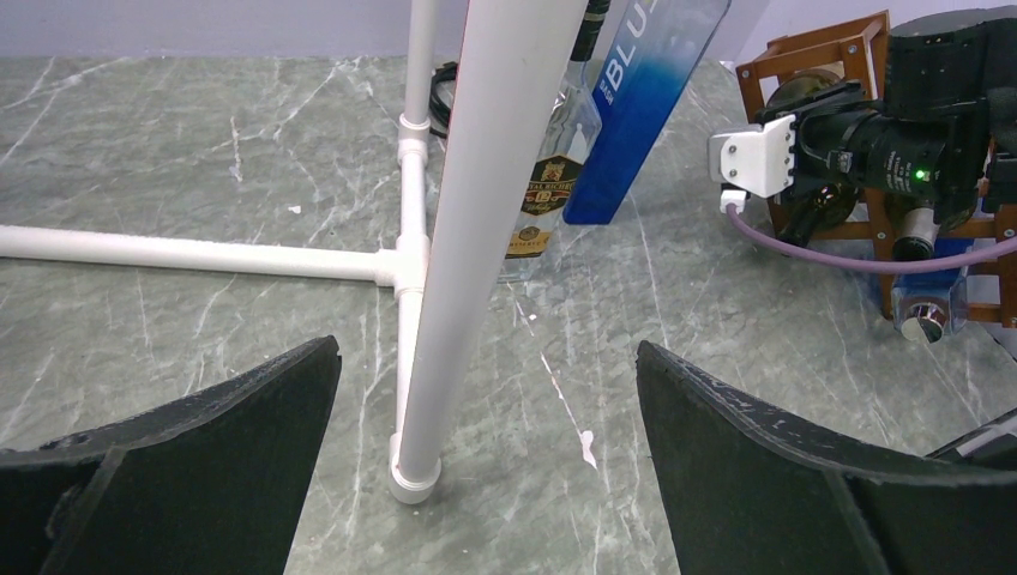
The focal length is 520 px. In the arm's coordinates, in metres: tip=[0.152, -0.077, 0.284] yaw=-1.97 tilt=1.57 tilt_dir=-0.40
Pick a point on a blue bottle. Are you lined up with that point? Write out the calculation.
Blue bottle: at (668, 26)
Where the gripper would land if lowered vertically: (404, 556)
Offset right in the image ≈ 0.147 m
Offset up in the image ≈ 0.354 m
Image right, in the arm's axes = (cos(yaw), sin(yaw)) = (cos(-1.97), sin(-1.97)) = (-0.389, -0.921)
Image up, in the arm's axes = (-sin(yaw), cos(yaw)) = (0.921, -0.389)
Move = offset right · image right + offset up · image up = 0.147 · (-0.389, -0.921) + 0.354 · (0.921, -0.389) = (0.269, -0.273) m
New position = tip + move = (0.152, -0.077) + (0.269, -0.273) = (0.421, -0.350) m
Distance to move = √(0.269² + (-0.273)²) = 0.383 m
Lined up (within 0.02 m)? 0.383 ≥ 0.02, so no
